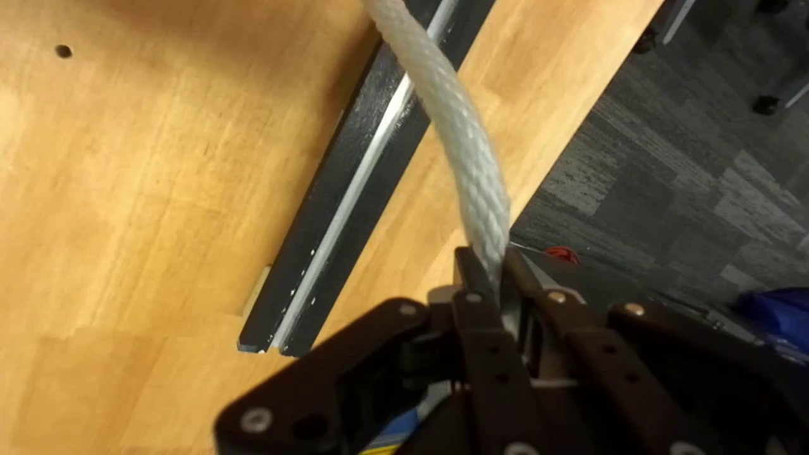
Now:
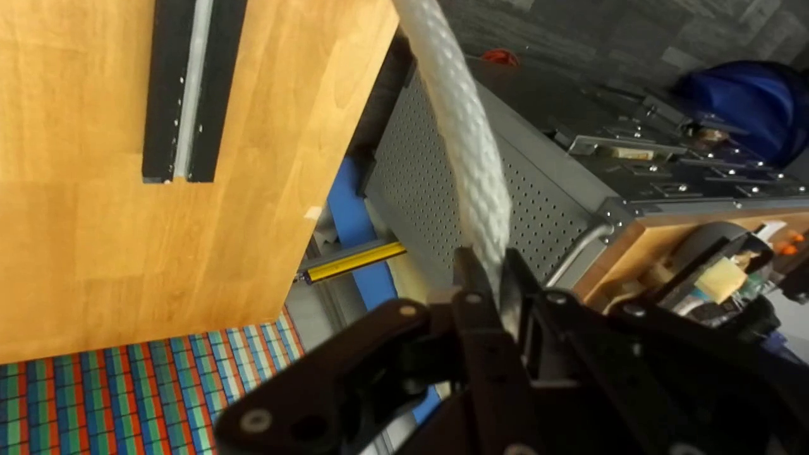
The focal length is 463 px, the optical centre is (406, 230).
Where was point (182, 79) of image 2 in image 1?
[313, 252]
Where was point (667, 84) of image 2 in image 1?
[728, 300]
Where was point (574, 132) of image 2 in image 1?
hidden
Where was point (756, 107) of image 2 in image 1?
out of view
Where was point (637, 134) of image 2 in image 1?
hidden
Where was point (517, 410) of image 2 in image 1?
on the gripper
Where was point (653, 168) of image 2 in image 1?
hidden
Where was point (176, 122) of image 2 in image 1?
[292, 292]
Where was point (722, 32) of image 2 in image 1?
[780, 257]
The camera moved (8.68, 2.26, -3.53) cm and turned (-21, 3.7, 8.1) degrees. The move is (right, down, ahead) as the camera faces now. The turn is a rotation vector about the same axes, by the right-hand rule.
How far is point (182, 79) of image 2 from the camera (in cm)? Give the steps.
Same point in image 1: (313, 252)
Lens distortion: small
Corrected for the turn = (313, 252) rotated by (21, -3.7, -8.1) degrees = (268, 93)
Disparity in x = 268 − 182 = 86 px
Pixels from centre = 268 − 406 = -138 px
Depth = (focal length × move right − pixels from centre × move ahead) ÷ disparity = (463 × 8.68 − (-138) × (-3.53)) ÷ 86 = (4018.84 − 487.14) ÷ 86 = 3531.7 ÷ 86 = 41.1 cm
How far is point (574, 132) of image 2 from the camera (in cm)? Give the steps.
Same point in image 1: hidden, so can't triangulate
Estimated depth ≈ 105.6 cm
